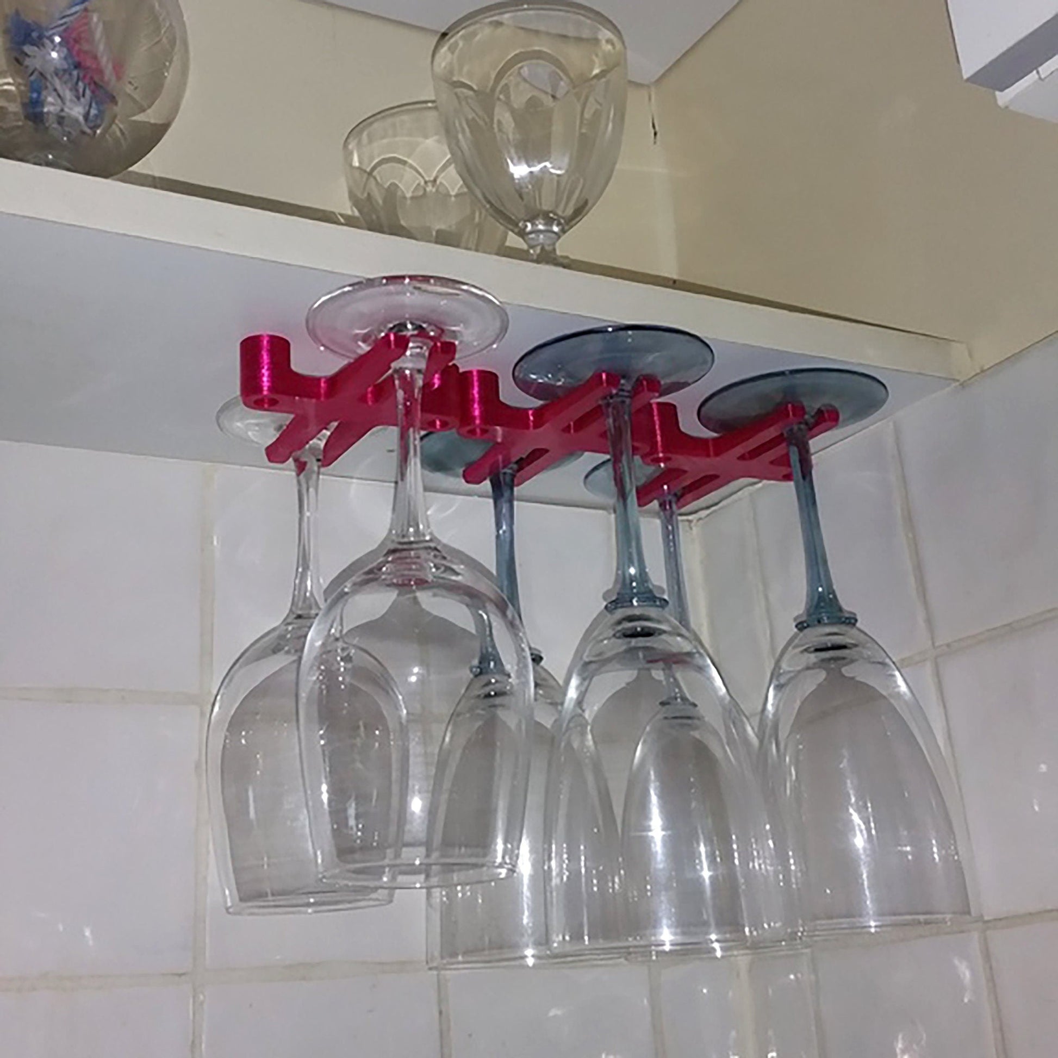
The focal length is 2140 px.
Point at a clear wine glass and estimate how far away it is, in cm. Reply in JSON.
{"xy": [641, 716], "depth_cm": 67.5}
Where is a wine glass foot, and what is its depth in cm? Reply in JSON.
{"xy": [614, 359], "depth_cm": 69.9}
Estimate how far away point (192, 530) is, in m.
0.784
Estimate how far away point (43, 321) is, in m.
0.667
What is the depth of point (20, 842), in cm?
71.5
